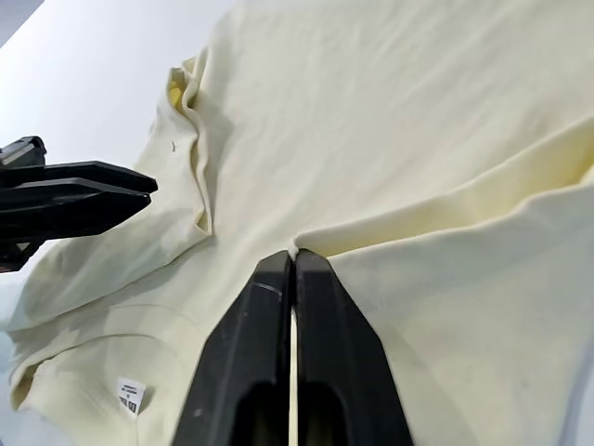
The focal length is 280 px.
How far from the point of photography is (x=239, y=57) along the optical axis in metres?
0.238

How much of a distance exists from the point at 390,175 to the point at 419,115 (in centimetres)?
4.1

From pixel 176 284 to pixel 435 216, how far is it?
0.140 meters

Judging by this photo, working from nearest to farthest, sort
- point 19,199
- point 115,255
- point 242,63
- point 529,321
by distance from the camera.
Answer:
point 529,321, point 19,199, point 115,255, point 242,63

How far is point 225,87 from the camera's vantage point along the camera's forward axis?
0.745 feet

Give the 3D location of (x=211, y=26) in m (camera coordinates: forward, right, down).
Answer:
(0.276, -0.083, -0.208)

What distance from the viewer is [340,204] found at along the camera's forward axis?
146mm

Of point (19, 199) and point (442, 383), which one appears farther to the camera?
point (19, 199)

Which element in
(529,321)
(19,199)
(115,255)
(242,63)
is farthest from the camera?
(242,63)

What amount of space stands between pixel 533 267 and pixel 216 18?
33.3cm

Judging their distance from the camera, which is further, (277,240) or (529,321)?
(277,240)

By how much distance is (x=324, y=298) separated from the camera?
0.228 ft

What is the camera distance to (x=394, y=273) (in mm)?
110

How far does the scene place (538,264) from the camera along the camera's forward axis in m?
0.102

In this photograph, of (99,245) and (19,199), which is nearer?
(19,199)

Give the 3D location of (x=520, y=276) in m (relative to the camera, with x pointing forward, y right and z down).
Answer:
(0.103, 0.082, 0.014)

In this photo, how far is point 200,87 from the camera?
9.32 inches

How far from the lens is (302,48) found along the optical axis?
21.4 cm

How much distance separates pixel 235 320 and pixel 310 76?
190mm

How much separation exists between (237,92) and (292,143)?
8.0cm

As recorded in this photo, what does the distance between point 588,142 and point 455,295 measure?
8.3 centimetres

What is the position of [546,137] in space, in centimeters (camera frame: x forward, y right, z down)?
(11.4, 10.2, -4.1)

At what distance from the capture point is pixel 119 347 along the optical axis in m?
0.160
